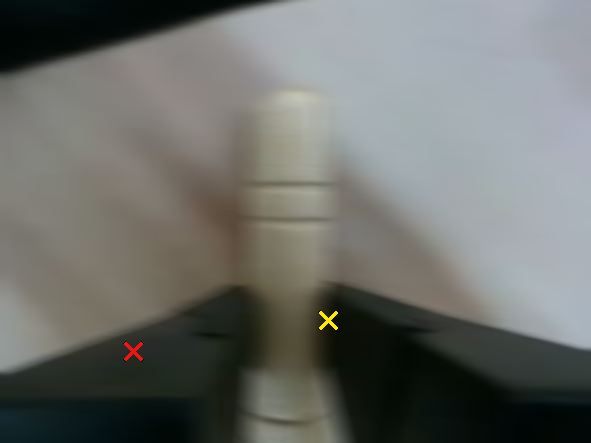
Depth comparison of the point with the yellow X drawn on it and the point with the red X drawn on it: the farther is the point with the yellow X drawn on it.
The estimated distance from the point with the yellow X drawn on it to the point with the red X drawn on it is 50 mm.
